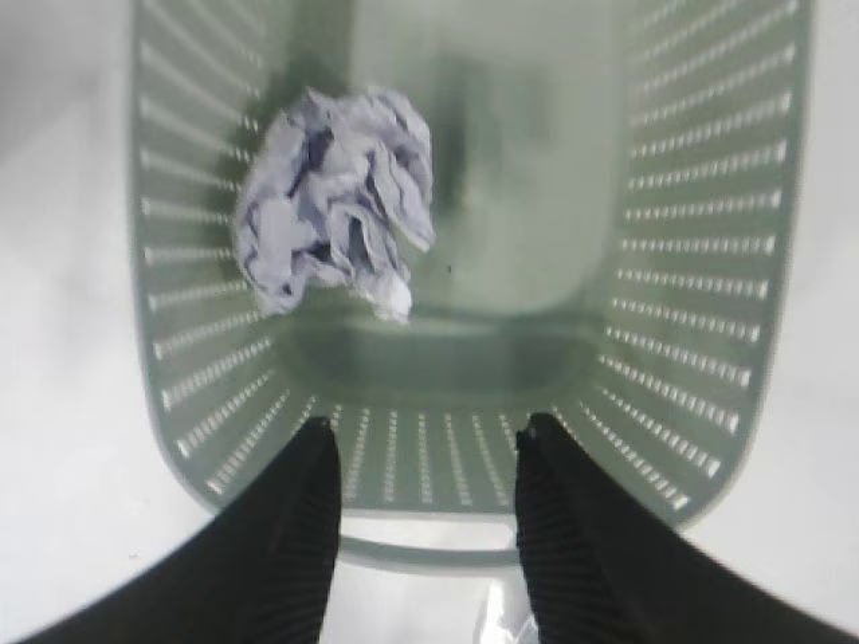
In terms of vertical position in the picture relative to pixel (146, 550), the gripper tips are further up.
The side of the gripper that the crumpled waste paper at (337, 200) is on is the left.
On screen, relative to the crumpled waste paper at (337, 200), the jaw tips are lower.
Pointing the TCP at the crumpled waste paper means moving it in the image up.
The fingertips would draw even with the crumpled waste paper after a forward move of 109 mm.
